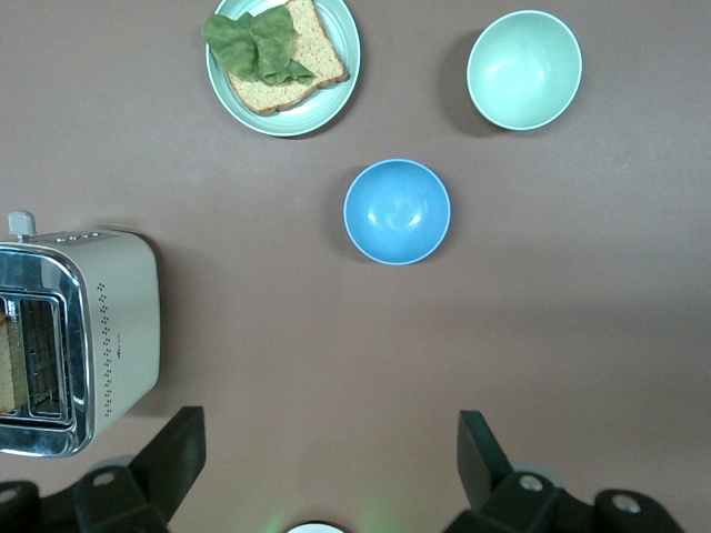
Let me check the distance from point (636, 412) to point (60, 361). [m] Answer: 0.779m
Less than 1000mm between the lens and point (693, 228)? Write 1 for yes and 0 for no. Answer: 1
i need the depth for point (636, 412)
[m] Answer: 0.641m
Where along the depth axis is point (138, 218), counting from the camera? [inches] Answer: 24.4in
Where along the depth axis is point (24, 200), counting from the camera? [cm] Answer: 62.1cm
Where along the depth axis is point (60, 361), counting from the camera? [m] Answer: 0.486m
